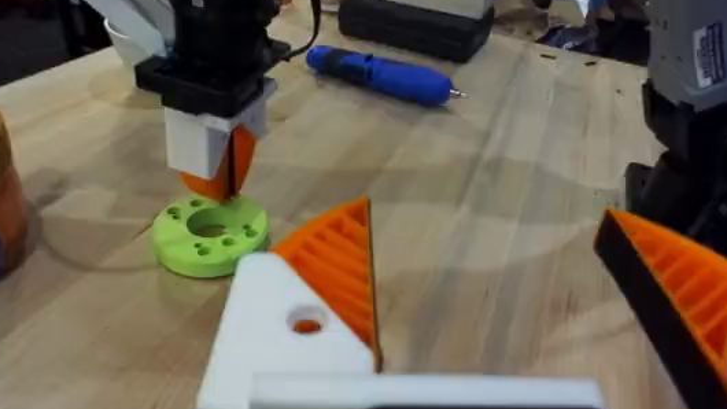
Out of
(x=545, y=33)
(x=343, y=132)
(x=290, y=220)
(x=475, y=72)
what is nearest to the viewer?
(x=290, y=220)

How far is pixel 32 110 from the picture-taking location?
55.1cm

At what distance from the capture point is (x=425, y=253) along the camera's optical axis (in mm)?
422

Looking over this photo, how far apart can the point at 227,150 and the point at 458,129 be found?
330 mm

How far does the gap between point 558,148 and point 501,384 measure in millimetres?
540

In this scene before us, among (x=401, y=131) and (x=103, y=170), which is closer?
(x=103, y=170)

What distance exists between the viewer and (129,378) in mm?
307

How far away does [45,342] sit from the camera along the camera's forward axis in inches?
12.69

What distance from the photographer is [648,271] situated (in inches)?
6.59

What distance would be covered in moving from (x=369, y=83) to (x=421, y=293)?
1.171ft

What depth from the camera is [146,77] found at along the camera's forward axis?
0.999 ft

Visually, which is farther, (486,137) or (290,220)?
(486,137)

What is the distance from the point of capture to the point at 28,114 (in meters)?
0.55

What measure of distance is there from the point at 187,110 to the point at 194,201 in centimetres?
12.3

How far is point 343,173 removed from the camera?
506mm

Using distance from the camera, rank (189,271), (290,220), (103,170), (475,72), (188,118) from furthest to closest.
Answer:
(475,72), (103,170), (290,220), (189,271), (188,118)

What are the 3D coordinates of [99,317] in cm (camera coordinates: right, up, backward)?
(-17.8, -7.6, -34.0)

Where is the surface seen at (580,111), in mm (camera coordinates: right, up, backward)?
(299, 127, -681)

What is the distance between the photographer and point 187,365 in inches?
12.50

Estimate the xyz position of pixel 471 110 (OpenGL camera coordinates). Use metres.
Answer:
(0.142, 0.124, -0.653)

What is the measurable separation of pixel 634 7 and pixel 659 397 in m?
1.38

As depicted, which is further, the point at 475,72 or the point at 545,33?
the point at 545,33

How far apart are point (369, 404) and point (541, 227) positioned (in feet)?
1.33
